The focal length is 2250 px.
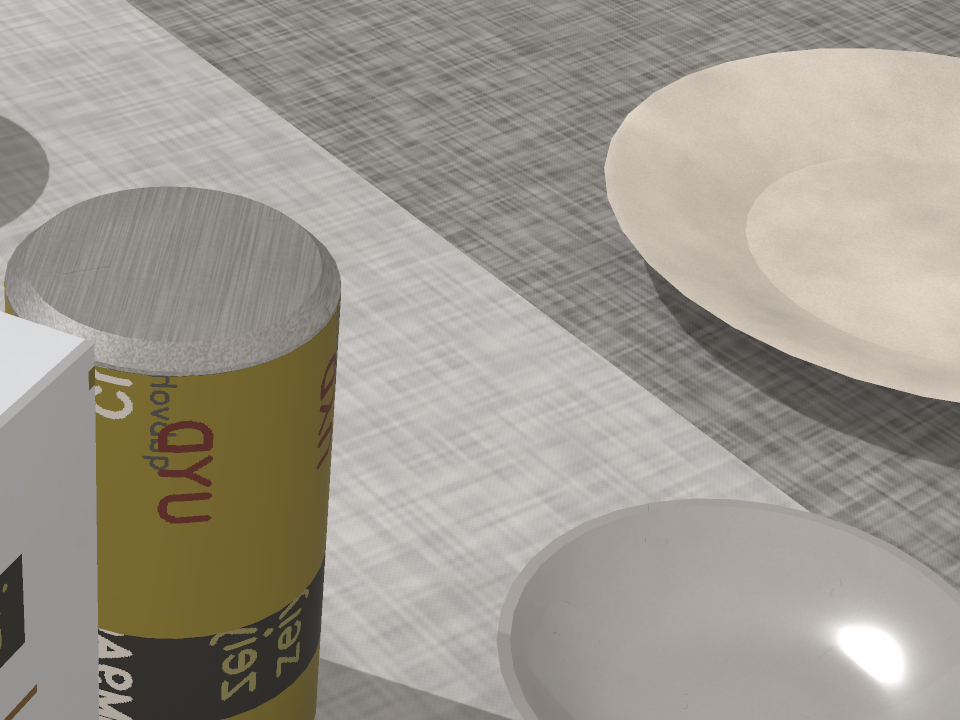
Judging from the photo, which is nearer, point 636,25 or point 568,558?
point 568,558

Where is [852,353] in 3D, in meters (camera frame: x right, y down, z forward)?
(0.106, -0.002, 0.640)

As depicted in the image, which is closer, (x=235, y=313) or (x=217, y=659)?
(x=235, y=313)

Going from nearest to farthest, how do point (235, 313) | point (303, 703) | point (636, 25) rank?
1. point (235, 313)
2. point (303, 703)
3. point (636, 25)

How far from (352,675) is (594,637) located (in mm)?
58

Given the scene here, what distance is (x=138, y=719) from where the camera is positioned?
46.7cm

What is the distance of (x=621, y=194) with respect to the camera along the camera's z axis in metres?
0.688

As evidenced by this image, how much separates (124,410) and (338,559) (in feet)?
0.486

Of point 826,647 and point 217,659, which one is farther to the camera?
point 826,647

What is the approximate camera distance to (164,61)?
2.554 ft

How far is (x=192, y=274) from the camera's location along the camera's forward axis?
0.439 m

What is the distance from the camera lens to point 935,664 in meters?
0.527

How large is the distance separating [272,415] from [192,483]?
0.020 metres

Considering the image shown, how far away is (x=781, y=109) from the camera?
0.761 m

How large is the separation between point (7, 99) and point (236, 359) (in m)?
0.353

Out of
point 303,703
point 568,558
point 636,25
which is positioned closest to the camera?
point 303,703

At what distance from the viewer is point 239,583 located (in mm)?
452

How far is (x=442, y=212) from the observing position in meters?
0.710

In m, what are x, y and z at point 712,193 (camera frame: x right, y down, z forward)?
(0.074, -0.053, 0.717)

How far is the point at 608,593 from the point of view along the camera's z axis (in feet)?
1.775

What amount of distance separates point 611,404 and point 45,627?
361mm

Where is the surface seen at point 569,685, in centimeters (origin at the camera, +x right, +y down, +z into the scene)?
(2.1, 7.5, 51.9)

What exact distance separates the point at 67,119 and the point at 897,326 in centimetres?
27.7
